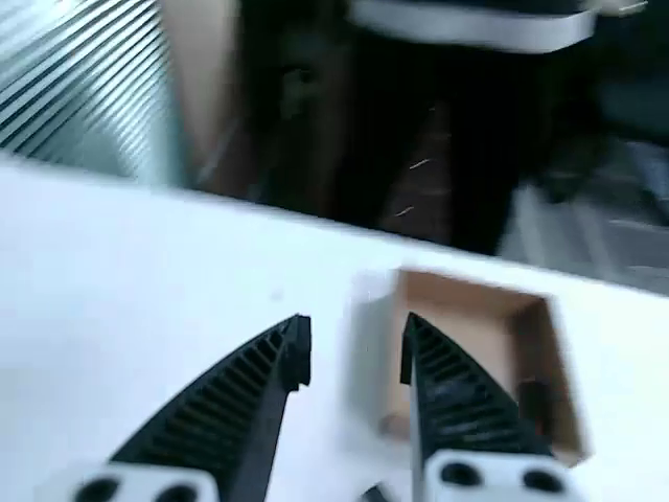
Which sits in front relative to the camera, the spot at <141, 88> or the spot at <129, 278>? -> Should be the spot at <129, 278>.
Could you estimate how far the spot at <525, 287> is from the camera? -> That's 51.0cm.
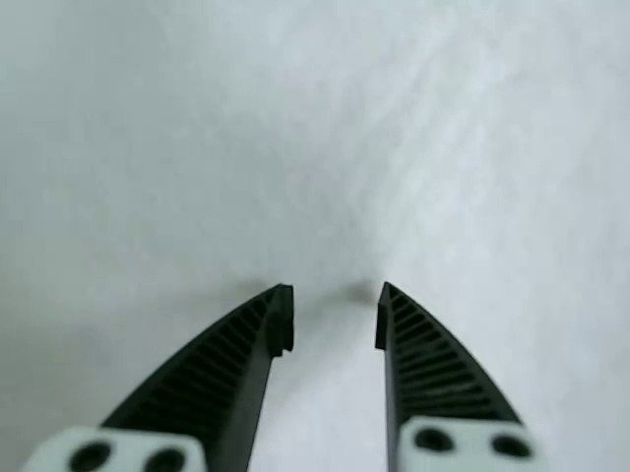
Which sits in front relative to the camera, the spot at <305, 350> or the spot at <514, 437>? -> Should be the spot at <514, 437>.
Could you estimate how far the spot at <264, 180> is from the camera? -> That's 13.1cm.
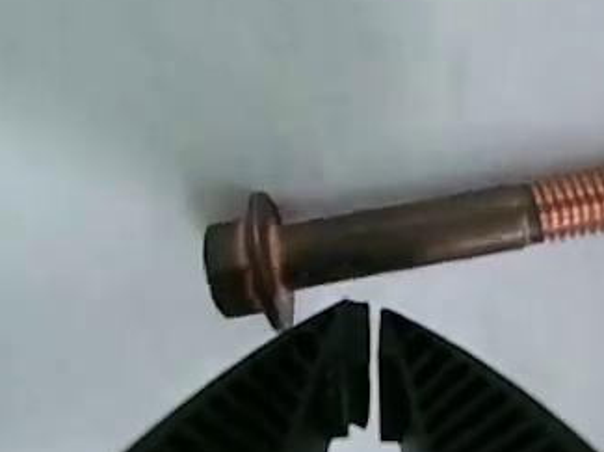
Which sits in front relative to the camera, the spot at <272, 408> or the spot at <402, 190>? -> Should be the spot at <272, 408>.
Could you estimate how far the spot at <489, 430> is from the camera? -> That's 10.1cm.
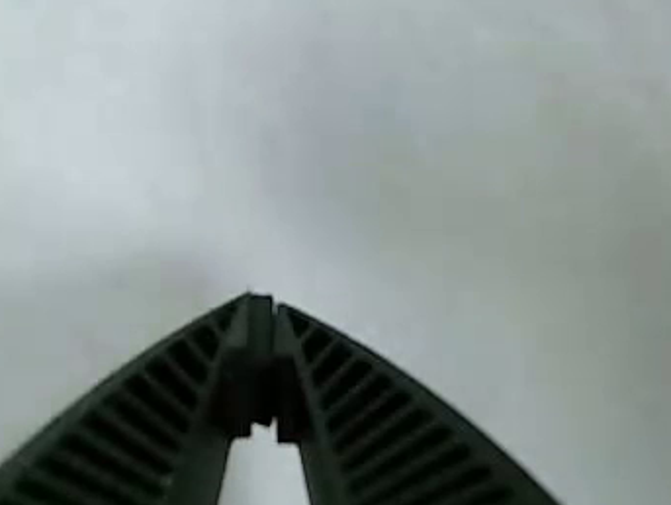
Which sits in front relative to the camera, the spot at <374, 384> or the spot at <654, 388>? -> Should be the spot at <374, 384>.
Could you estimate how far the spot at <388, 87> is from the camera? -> That's 14.3cm.
